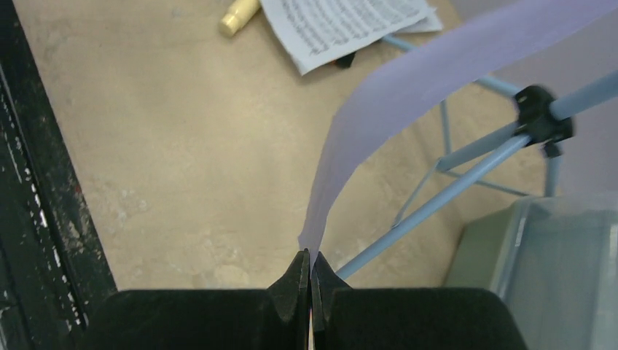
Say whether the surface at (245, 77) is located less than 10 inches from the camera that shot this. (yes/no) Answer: no
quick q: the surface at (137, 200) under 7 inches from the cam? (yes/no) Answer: no
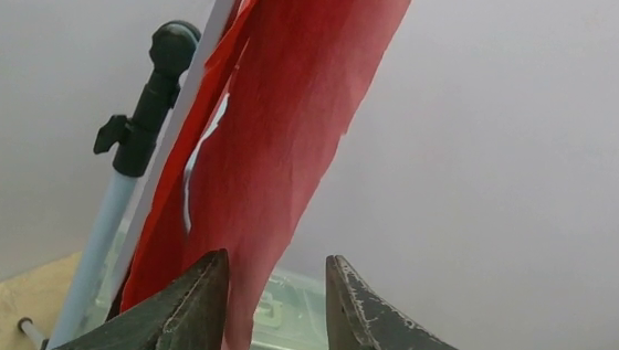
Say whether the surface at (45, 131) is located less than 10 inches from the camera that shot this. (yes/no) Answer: no
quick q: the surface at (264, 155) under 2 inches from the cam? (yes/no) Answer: no
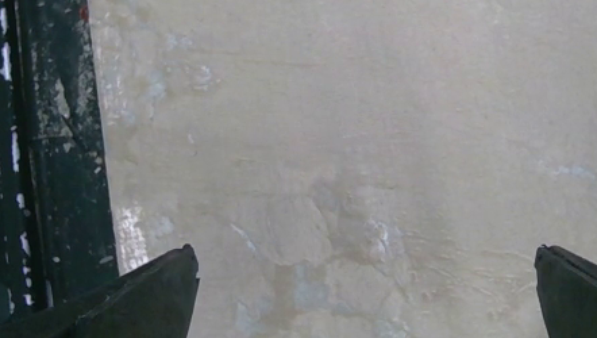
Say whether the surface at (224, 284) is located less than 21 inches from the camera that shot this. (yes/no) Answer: yes
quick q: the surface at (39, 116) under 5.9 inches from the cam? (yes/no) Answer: no
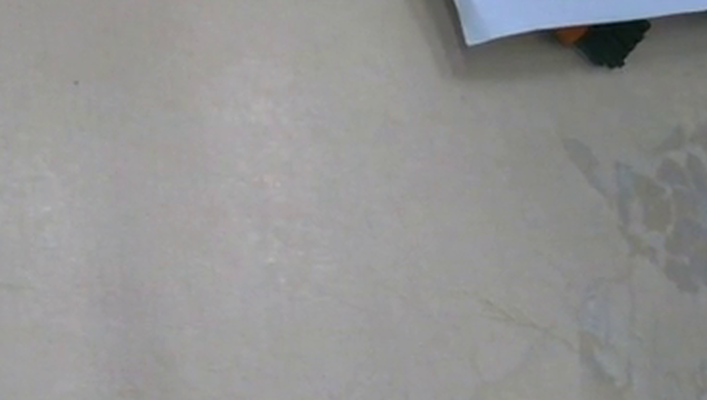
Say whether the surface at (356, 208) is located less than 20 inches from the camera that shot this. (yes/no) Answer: yes
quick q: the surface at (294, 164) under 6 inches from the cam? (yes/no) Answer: no
